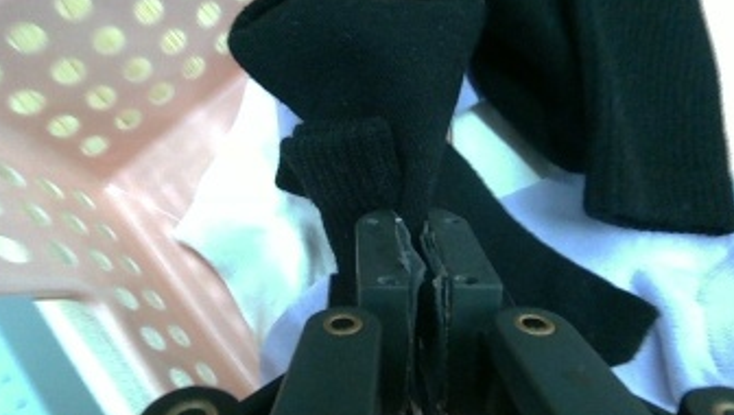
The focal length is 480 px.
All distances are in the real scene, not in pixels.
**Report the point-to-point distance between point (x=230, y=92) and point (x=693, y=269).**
179 mm

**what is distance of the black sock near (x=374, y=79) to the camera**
109 mm

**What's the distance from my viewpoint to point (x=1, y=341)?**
93 mm

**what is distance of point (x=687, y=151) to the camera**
147 mm

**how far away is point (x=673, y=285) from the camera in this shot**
151 mm

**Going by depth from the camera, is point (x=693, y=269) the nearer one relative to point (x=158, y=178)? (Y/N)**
Y

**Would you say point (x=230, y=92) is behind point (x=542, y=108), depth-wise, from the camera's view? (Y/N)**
Y

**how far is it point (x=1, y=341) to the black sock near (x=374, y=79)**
95 mm

